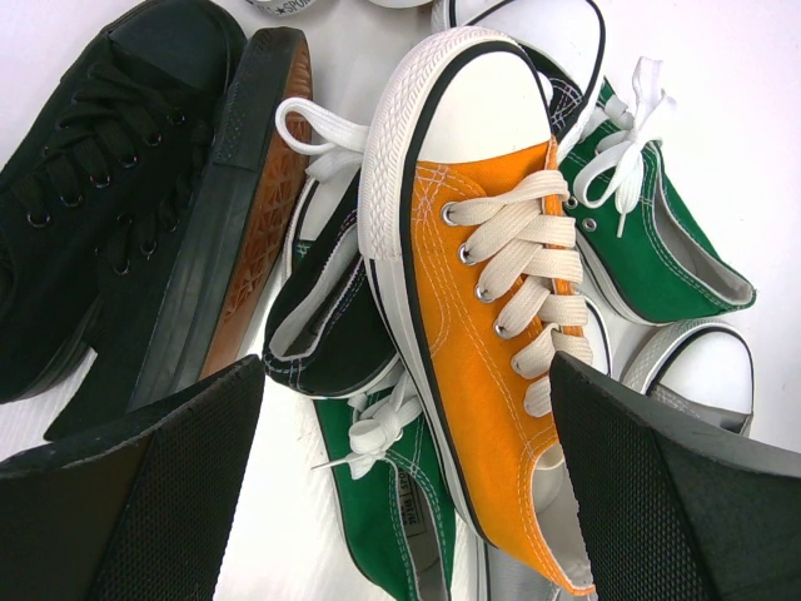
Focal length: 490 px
If the all-black shoe at 112,220 and the orange shoe at 488,313 swapped places, would the all-black shoe at 112,220 end up farther left in the picture? no
If objects were handed over in order from the top of the image to the bottom, which of the orange shoe at 488,313 or the all-black shoe at 112,220 would be handed over first? the all-black shoe
If the all-black shoe at 112,220 must leave the photo by the nearest side, which way does it travel, right or left? left
